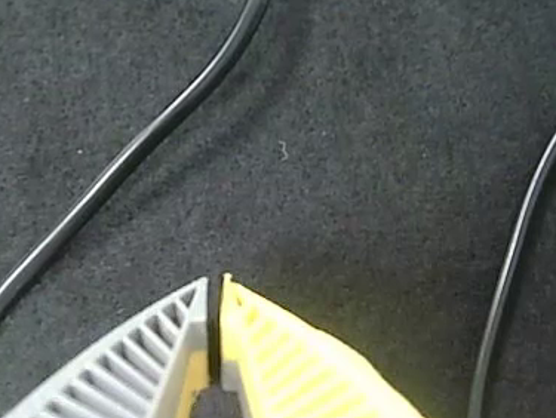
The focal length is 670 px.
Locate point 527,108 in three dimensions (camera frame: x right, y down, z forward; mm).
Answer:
(54, -22, 149)

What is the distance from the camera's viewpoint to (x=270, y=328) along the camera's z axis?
0.379 ft

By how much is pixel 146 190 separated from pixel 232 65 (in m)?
0.035

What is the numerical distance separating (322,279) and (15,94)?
0.085m

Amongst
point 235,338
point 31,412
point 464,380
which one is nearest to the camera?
point 31,412

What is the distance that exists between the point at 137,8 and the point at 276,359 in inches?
3.72

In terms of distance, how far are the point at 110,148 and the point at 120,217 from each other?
0.016m

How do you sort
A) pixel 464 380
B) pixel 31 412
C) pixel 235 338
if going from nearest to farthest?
pixel 31 412, pixel 235 338, pixel 464 380

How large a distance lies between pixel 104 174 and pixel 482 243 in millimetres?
85

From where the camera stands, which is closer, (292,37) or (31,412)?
(31,412)

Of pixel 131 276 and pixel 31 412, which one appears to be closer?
pixel 31 412

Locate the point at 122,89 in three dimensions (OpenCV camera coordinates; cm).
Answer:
(-3.7, -2.8, 15.7)

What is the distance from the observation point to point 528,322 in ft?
0.468

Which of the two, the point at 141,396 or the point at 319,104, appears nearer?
the point at 141,396

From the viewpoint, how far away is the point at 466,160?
0.488 ft

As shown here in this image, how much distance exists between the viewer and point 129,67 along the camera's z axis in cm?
15.7

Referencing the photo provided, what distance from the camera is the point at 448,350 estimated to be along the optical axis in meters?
0.143

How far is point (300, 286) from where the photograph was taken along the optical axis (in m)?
0.147

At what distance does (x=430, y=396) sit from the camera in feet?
0.465

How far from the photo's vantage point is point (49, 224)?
0.501 ft

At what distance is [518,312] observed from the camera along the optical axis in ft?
0.470

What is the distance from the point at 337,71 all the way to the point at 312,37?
10mm

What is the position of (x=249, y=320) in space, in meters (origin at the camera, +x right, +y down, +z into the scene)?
(-0.005, 0.020, 0.119)
